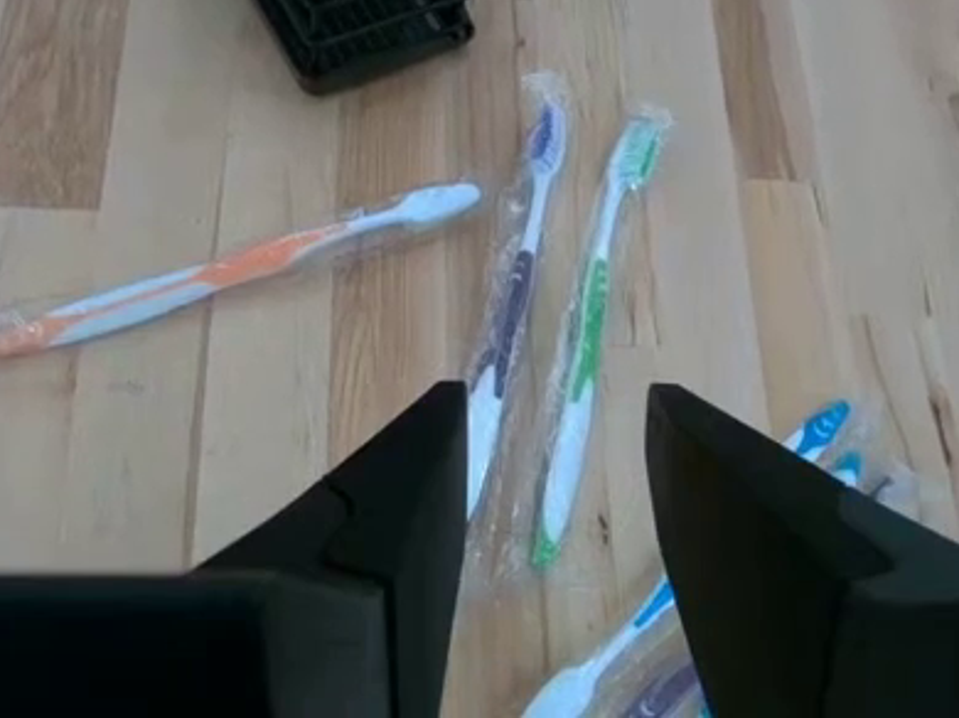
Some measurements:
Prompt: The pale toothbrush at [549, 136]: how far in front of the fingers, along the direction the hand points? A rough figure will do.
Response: The pale toothbrush at [549, 136]: 23 centimetres.

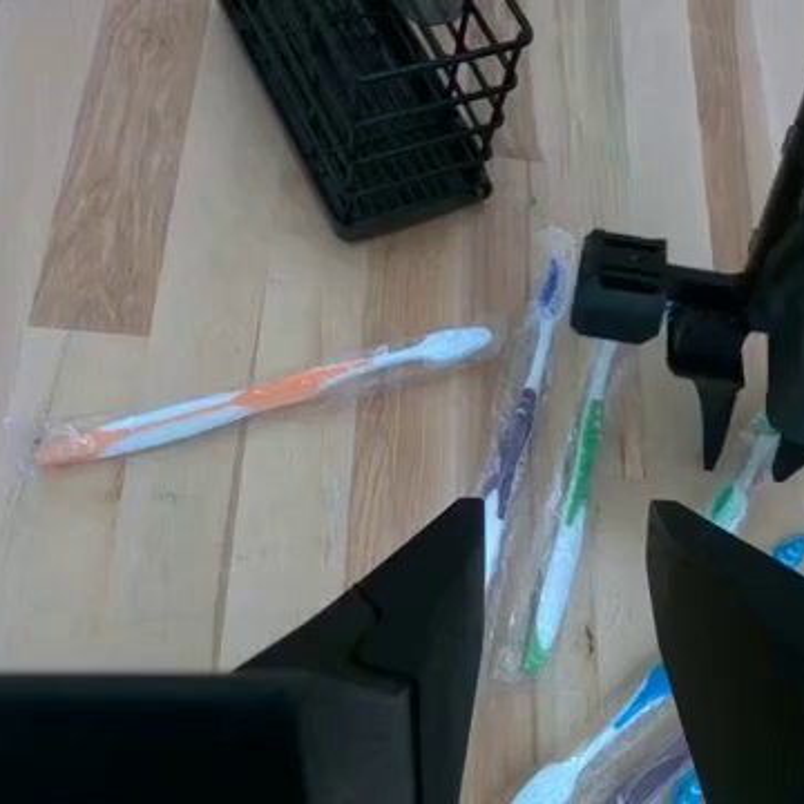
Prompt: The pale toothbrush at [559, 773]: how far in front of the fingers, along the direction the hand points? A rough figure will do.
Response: The pale toothbrush at [559, 773]: 11 centimetres.

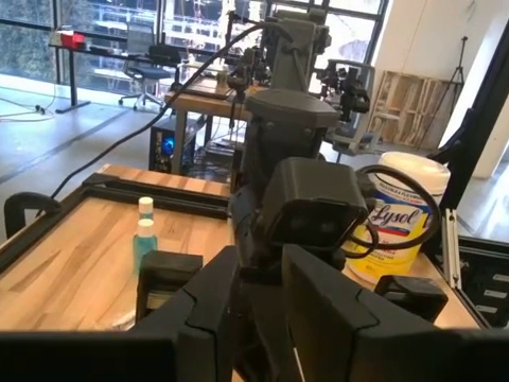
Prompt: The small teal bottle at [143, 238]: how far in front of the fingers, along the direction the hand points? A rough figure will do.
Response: The small teal bottle at [143, 238]: 35 centimetres.

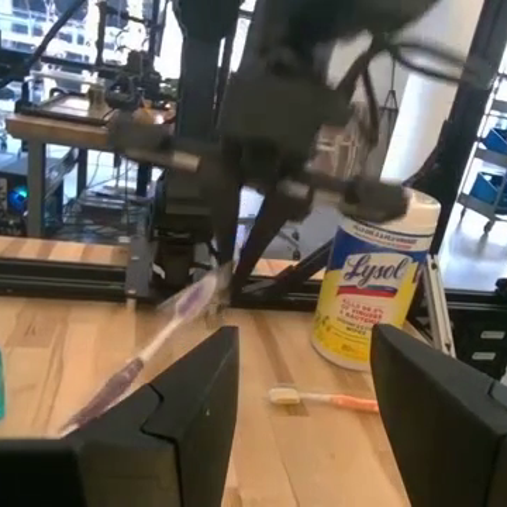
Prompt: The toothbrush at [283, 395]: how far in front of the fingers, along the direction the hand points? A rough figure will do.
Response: The toothbrush at [283, 395]: 30 centimetres.

